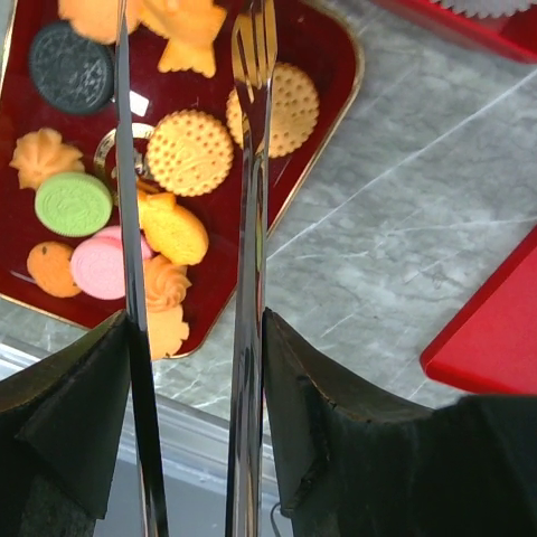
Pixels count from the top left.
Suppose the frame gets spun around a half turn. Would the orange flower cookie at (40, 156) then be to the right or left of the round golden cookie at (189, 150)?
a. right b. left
a
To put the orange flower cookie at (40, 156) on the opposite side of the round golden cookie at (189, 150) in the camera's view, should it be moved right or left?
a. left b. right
b
